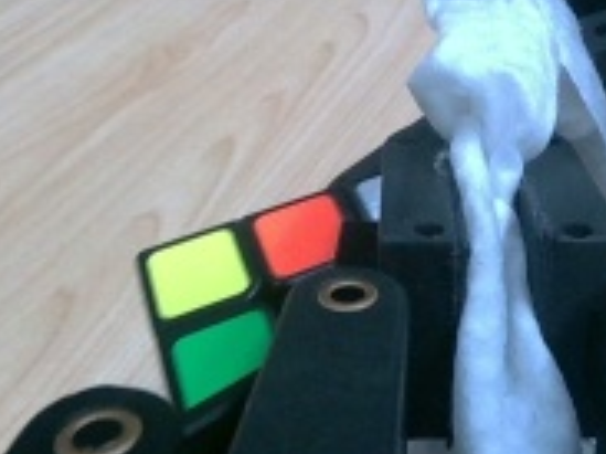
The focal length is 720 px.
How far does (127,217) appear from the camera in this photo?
0.28 metres

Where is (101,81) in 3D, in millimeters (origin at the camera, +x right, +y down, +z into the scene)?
(-91, -67, 339)

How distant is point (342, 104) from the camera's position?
32.7 centimetres

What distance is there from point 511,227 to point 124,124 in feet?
0.84

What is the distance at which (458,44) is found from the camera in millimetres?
94

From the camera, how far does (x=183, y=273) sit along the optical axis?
124 mm

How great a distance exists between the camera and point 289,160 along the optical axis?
0.30 metres

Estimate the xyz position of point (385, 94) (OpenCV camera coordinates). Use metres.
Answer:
(0.039, -0.062, 0.332)

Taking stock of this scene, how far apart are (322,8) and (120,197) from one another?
0.16 meters

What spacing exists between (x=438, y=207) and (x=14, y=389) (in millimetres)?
192

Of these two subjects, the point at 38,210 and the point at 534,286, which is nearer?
the point at 534,286

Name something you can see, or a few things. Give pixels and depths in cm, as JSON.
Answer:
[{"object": "white wet wipe", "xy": [498, 94], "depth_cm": 9.2}]

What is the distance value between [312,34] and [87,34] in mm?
110

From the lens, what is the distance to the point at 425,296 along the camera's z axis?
0.08 m

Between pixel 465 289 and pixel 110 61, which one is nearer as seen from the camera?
pixel 465 289

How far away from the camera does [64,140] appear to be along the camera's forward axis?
12.29 inches

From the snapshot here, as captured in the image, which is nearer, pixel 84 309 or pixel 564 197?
pixel 564 197

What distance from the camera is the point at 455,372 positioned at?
80 millimetres
